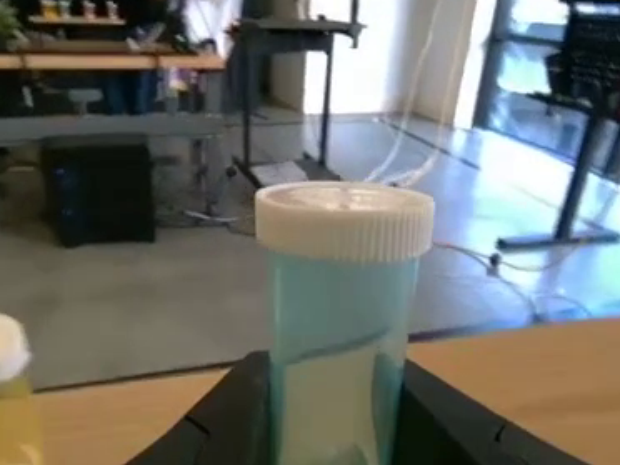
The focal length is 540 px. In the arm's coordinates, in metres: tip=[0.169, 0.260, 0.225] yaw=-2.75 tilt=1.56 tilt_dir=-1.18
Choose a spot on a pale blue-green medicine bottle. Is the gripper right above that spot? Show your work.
Pale blue-green medicine bottle: pixel (335, 355)
Going straight down, the gripper lands at: (327, 388)
Gap right in the image ≈ -0.003 m
Gap up in the image ≈ -0.020 m (measured in the arm's xy plane; from this camera angle, the point appears above the landing spot)
Image right, in the arm's axes = (cos(yaw), sin(yaw)) = (cos(-2.75), sin(-2.75)) = (-0.924, -0.382)
Image up, in the arm's axes = (-sin(yaw), cos(yaw)) = (0.382, -0.924)
Move = gap right * image right + gap up * image up = -0.003 * (-0.924, -0.382) + (-0.020) * (0.382, -0.924) = (-0.005, 0.020) m
Target = tip + move = (0.169, 0.260) + (-0.005, 0.020) = (0.164, 0.280) m
Length of the move = sqrt((-0.005)^2 + 0.020^2) = 0.021 m
Lined up (within 0.02 m)? 0.021 >= 0.02, so no
